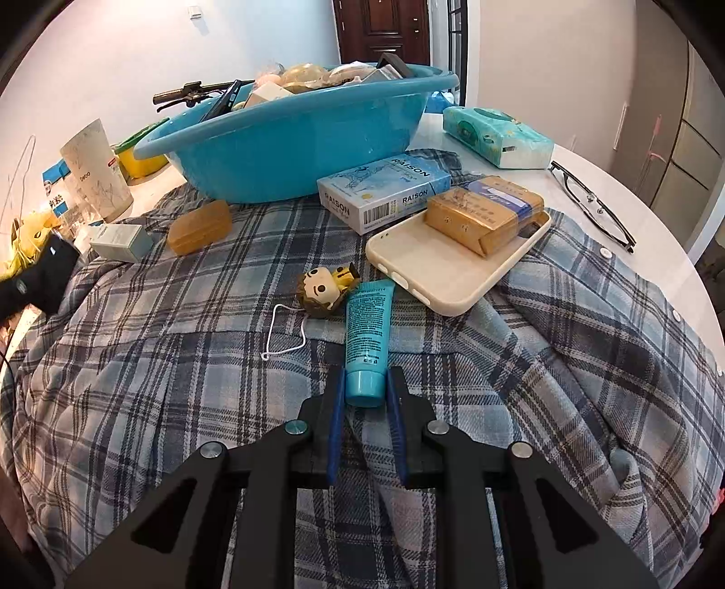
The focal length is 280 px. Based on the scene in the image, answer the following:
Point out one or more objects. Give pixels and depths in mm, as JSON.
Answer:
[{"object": "soft blue tube", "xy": [367, 338], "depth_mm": 125}]

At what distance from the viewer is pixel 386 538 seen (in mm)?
86

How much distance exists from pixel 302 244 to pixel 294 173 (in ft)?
0.188

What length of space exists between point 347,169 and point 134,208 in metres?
0.360

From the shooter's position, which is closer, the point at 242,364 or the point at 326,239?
the point at 242,364

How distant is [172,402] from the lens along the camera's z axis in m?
0.128

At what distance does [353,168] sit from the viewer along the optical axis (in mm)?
201

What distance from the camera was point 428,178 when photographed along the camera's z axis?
186mm

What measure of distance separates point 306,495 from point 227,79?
166.5 cm

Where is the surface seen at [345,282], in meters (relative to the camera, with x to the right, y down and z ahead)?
(-0.009, -0.011, 0.150)

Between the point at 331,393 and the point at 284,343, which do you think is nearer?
the point at 331,393

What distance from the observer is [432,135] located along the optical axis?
315mm

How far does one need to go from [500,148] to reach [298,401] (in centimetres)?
29.3

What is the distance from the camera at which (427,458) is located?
0.067 m

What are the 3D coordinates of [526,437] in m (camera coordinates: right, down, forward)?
(0.078, 0.064, 0.104)

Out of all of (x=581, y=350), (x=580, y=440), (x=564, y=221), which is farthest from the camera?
(x=564, y=221)

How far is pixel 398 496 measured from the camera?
8.9cm

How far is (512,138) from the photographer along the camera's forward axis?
0.737 ft
